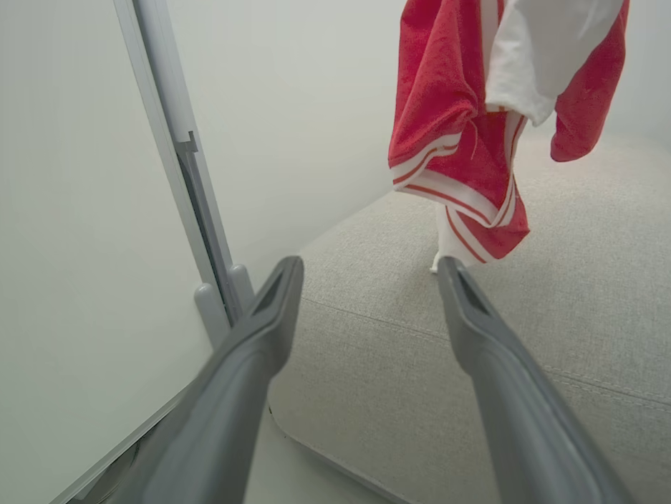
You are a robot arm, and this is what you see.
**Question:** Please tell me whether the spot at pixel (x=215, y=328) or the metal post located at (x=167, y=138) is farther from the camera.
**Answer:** The spot at pixel (x=215, y=328)

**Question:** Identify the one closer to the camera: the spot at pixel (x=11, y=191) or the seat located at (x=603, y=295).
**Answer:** The seat located at (x=603, y=295)

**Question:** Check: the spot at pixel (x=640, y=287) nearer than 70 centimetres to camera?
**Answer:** Yes

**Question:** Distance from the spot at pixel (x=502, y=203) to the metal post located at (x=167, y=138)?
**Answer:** ~54.1 centimetres

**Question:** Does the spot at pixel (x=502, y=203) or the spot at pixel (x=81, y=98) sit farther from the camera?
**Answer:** The spot at pixel (x=81, y=98)

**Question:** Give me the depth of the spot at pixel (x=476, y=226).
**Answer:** ~27.1 centimetres

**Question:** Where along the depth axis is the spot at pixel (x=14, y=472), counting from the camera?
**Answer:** ~48.6 centimetres

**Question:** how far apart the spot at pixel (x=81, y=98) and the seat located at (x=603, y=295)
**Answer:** ~65.3 centimetres

